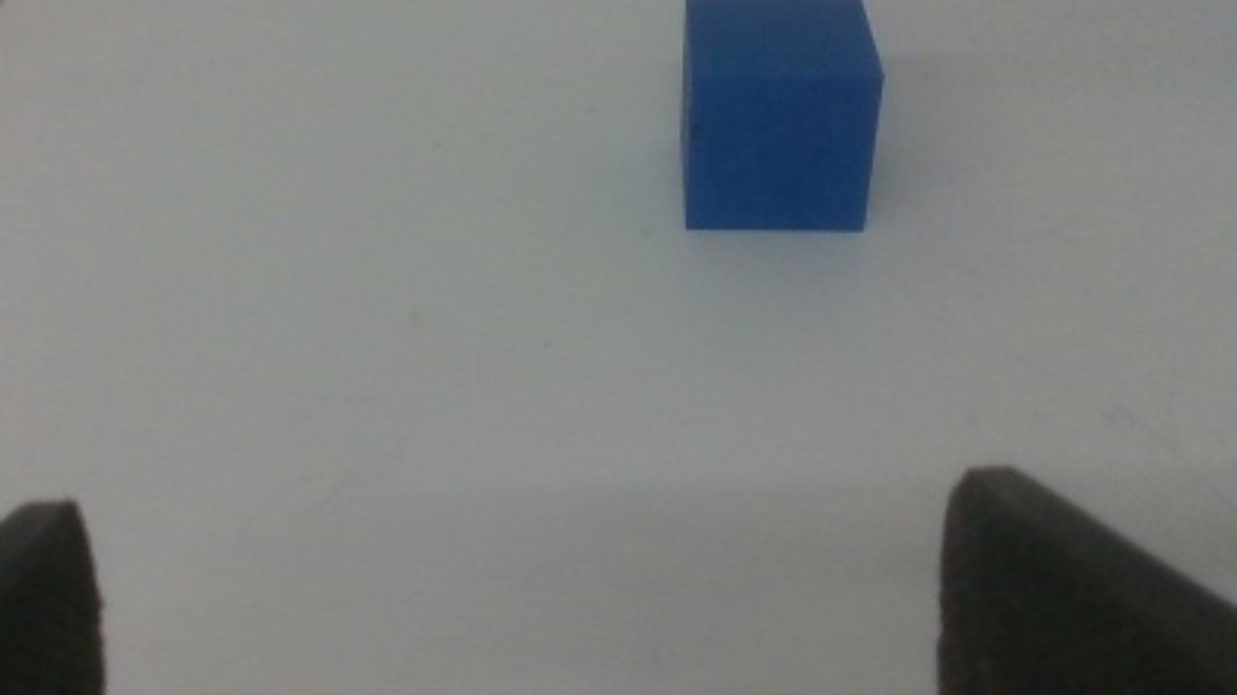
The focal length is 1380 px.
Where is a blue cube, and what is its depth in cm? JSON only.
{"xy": [782, 62], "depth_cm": 35.4}
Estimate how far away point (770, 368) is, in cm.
33.4
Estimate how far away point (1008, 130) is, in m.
0.419
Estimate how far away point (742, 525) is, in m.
0.292
